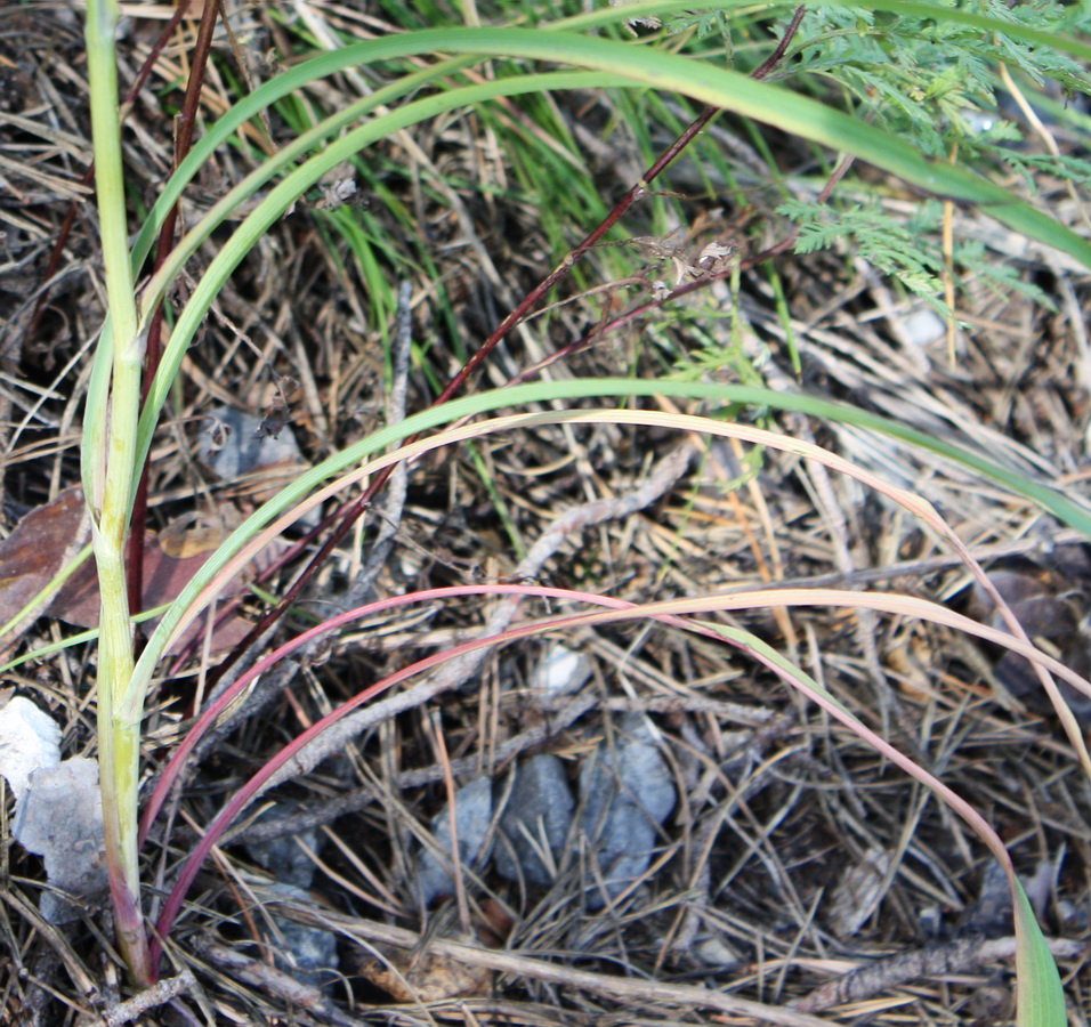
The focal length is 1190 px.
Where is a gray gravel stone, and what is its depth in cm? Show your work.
Location: (623, 806)
Edge pixels: (598, 908), (637, 714)
Size in pixels = √((637 - 598)² + (908 - 714)²) = 198 px
True size ≈ 3.3 cm
Depth = focal length · true size / size in pixels = 1190 · 3.3 / 198 = 19.8 cm
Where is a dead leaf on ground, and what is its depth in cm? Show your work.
Location: (422, 976)
Edge pixels: (360, 967), (487, 985)
Size in pixels = √((487 - 360)² + (985 - 967)²) = 128 px
True size ≈ 1.9 cm
Depth = focal length · true size / size in pixels = 1190 · 1.9 / 128 = 17.7 cm
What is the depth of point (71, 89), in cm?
20.4
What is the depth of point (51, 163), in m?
0.199
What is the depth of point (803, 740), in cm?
20.3
